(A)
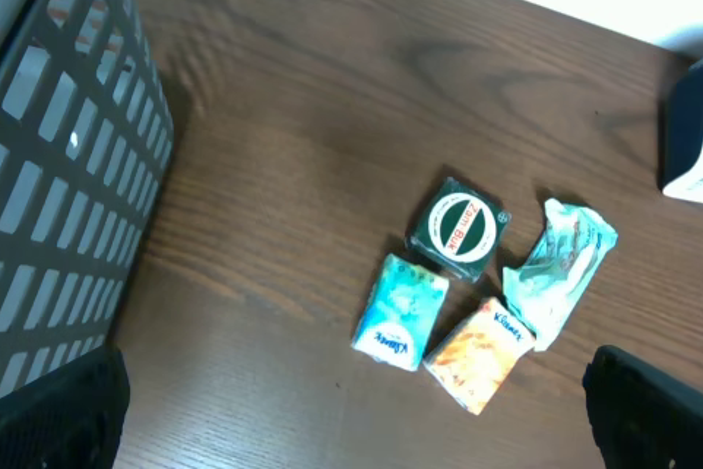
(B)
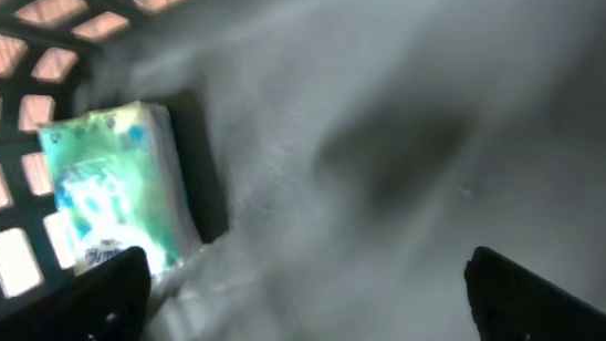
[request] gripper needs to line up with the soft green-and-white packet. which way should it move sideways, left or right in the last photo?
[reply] left
